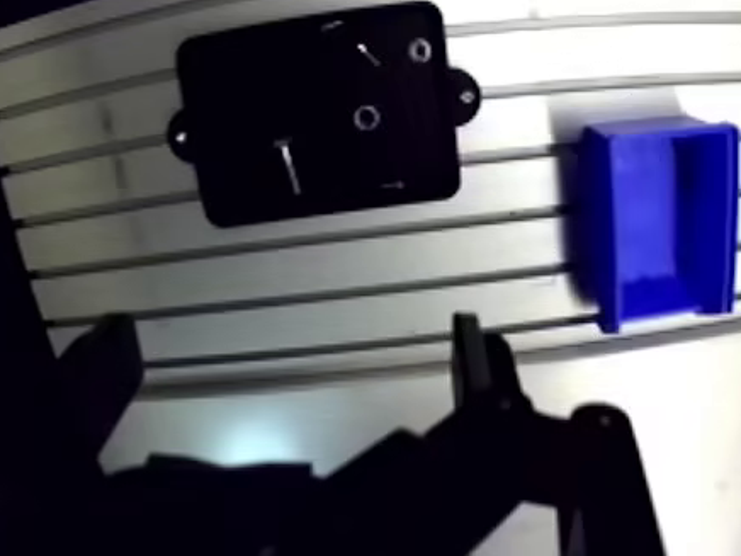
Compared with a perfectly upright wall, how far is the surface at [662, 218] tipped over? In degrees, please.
89
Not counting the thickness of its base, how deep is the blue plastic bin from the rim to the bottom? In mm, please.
70
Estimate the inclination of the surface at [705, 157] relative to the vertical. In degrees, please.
6
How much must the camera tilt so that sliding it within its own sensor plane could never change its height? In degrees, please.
22
